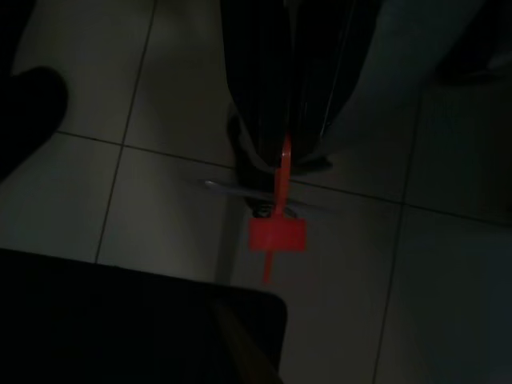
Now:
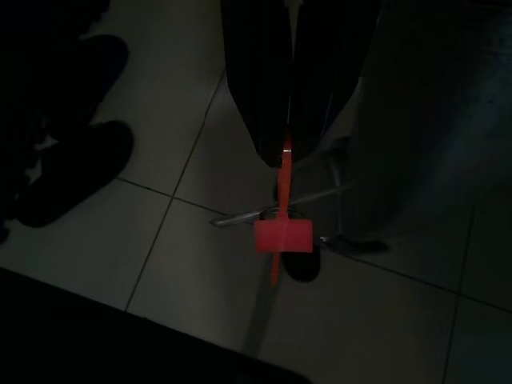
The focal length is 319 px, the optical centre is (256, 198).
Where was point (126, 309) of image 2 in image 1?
[96, 260]
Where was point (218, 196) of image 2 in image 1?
[170, 139]
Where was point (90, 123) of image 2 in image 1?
[13, 72]
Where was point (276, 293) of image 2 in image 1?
[240, 225]
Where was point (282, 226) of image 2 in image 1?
moved
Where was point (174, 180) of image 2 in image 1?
[121, 127]
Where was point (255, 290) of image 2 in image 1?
[220, 225]
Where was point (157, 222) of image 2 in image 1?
[111, 173]
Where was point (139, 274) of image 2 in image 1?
[103, 226]
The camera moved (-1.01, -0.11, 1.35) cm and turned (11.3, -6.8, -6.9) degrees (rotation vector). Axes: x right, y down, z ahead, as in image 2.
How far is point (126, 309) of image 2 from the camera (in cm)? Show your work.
Same point in image 1: (96, 260)
Lens distortion: small
Without the rotation = (96, 260) rotated by (-11.3, 6.8, 6.9) degrees = (124, 305)
Parallax in y = 305 − 309 = -4 px, too small to triangulate
Depth by eye ≈ 63.1 cm
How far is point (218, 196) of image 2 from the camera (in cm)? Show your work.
Same point in image 1: (170, 139)
Lens distortion: small
Without the rotation = (170, 139) rotated by (-11.3, 6.8, 6.9) degrees = (214, 196)
Parallax in x = 214 − 218 = -4 px, too small to triangulate
Depth by eye ≈ 67.7 cm
